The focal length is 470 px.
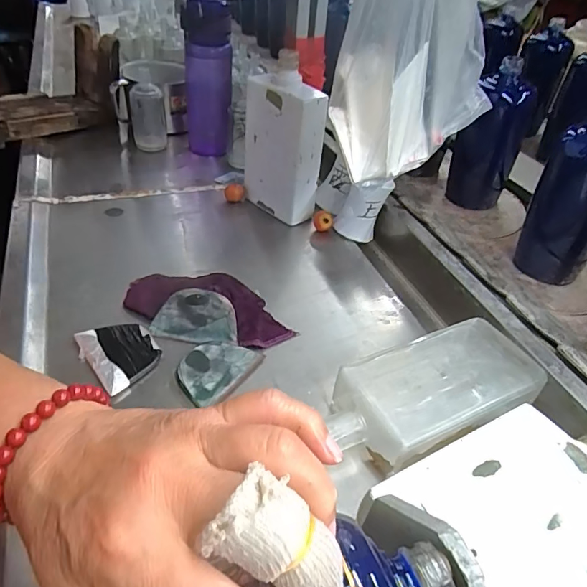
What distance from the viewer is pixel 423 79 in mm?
447

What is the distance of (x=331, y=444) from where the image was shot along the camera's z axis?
19.0 cm

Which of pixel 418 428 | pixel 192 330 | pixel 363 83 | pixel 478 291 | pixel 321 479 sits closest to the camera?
pixel 321 479

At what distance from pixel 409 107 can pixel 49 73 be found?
3.224ft

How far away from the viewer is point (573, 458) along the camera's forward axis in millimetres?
353

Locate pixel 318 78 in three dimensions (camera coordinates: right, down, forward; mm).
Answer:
(33, -289, 631)

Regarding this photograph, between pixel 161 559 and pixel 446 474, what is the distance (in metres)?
0.241

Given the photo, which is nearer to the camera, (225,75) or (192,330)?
(192,330)

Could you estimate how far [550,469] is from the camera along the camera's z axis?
1.124 feet

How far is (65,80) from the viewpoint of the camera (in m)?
1.111

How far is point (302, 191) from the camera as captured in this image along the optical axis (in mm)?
624

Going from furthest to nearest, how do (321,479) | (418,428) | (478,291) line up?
(478,291)
(418,428)
(321,479)

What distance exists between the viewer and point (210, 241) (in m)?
0.618

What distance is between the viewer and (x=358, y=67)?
41.3 cm

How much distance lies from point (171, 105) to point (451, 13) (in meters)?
0.529

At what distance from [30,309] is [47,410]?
0.317 metres

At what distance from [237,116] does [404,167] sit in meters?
0.354

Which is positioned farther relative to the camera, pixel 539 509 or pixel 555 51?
pixel 555 51

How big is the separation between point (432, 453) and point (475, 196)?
0.437 meters

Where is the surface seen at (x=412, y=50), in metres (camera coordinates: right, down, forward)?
(0.103, -0.209, 0.403)

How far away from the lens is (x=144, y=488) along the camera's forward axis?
0.156 meters

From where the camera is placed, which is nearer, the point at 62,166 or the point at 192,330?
the point at 192,330

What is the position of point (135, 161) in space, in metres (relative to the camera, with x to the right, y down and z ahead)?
(-0.260, -0.216, 0.770)
